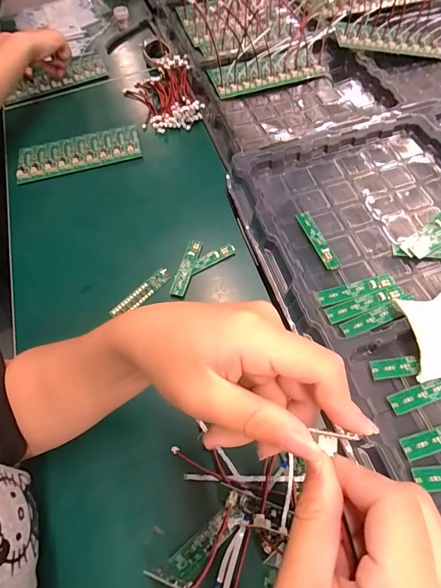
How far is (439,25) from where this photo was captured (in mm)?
570

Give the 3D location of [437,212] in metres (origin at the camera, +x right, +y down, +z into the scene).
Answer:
(0.259, -0.097, 0.399)

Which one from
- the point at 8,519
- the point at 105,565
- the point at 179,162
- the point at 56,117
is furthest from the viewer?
the point at 56,117

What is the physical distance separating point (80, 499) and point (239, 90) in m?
0.63

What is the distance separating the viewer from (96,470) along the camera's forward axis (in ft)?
1.11

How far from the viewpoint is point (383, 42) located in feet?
1.89

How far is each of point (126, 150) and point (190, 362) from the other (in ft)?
1.57

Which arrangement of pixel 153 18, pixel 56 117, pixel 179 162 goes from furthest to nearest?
pixel 153 18, pixel 56 117, pixel 179 162

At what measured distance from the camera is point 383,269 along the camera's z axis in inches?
14.78

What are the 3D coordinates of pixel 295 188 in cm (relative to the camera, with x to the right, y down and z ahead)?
(9.8, -13.9, 44.0)

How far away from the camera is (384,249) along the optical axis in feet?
1.26

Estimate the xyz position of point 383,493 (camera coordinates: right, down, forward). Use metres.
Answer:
(0.060, 0.074, 0.123)

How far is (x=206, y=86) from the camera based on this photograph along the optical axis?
555mm

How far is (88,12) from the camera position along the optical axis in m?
0.76

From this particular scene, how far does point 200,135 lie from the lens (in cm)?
54.6

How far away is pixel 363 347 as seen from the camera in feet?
1.06

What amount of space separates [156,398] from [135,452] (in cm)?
5.6

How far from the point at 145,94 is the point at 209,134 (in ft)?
0.55

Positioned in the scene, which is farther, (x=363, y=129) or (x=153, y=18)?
(x=153, y=18)

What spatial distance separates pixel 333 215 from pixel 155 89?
41.4 cm

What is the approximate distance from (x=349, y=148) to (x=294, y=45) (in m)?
0.24

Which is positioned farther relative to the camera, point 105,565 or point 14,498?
point 105,565
